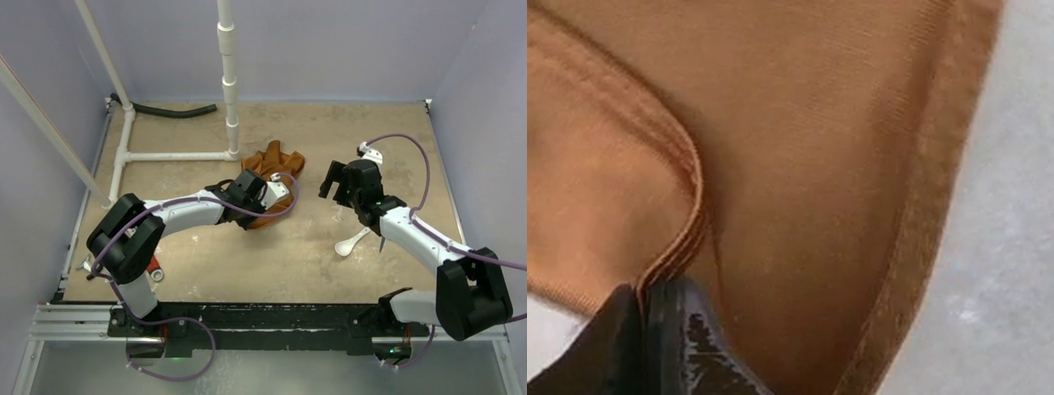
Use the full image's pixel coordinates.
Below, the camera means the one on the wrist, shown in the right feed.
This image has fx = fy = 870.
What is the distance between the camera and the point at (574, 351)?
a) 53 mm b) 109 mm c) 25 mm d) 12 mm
b
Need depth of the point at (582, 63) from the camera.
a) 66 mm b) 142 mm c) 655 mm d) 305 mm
b
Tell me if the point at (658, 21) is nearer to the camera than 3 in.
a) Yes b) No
b
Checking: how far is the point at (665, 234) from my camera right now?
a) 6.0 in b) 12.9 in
a
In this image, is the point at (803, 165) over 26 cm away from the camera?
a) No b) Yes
a
